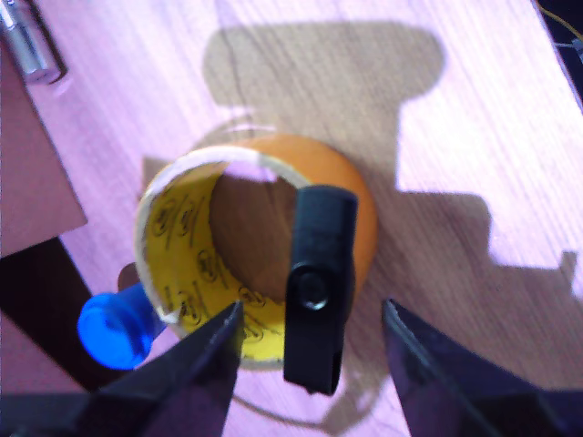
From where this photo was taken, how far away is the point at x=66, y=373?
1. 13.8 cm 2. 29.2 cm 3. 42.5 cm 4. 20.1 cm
4
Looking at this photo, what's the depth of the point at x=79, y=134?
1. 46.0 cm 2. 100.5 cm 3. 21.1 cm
3
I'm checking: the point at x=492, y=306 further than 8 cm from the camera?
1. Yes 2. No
1
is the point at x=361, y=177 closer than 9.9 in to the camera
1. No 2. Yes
2
